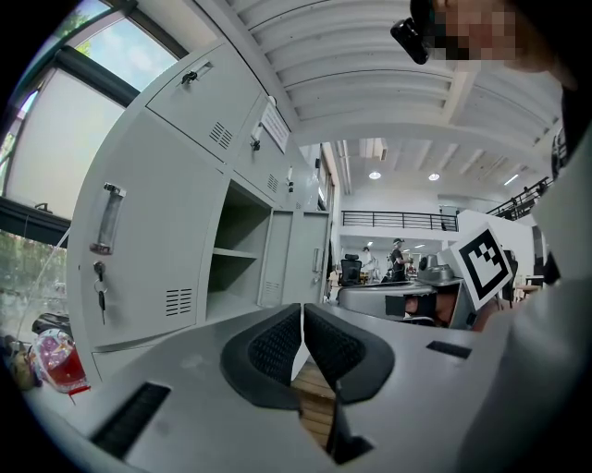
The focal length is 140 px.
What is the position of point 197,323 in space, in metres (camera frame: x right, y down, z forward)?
(-0.264, 0.230, 0.284)

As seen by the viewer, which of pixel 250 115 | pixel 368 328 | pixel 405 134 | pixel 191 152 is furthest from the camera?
pixel 405 134

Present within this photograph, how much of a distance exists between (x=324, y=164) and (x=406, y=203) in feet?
13.700

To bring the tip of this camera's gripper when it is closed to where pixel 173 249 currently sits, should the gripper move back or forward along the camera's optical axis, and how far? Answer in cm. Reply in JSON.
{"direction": "forward", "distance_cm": 12.8}

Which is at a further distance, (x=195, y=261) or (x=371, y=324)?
(x=195, y=261)

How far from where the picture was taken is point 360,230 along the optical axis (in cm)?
608.0

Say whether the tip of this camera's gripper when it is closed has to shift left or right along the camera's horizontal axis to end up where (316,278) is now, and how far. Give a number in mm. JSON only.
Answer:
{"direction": "right", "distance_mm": 61}

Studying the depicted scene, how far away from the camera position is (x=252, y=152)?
447 millimetres

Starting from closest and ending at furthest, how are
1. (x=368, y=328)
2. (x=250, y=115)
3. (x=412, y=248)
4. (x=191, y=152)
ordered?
(x=368, y=328) → (x=191, y=152) → (x=250, y=115) → (x=412, y=248)

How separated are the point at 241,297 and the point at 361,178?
7093mm

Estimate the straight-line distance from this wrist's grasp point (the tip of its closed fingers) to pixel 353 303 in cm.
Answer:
6.3

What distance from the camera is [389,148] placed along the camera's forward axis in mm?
3891

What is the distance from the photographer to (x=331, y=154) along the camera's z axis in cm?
450.2

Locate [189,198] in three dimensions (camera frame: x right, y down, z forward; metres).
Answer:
(-0.249, -0.087, 0.266)

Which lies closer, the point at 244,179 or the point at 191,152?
the point at 191,152

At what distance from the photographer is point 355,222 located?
6221mm

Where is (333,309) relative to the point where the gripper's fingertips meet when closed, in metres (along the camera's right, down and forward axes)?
(0.018, 0.001, -0.016)

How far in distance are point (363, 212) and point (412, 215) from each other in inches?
90.42

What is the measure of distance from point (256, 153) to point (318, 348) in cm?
57.4

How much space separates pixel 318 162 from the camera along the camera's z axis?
2662mm

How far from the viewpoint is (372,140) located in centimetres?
383.2

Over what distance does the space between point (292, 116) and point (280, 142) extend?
1.290 meters

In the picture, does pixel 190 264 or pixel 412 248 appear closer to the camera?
pixel 190 264

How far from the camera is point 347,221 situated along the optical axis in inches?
250.60

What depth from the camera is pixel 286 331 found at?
83 mm

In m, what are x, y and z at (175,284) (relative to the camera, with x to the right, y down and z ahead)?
(-0.271, 0.106, 0.240)

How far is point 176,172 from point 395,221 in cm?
707.9
